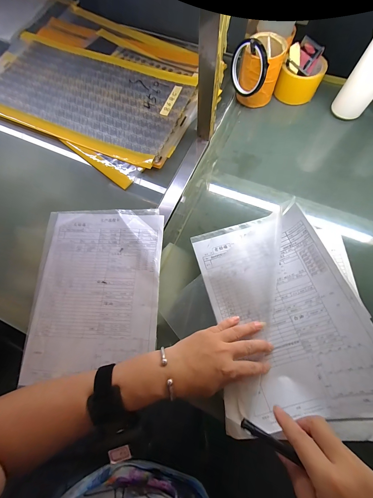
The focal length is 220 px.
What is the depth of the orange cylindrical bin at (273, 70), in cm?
47.9
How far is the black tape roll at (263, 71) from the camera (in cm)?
45.2
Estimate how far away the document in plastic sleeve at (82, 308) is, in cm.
39.3
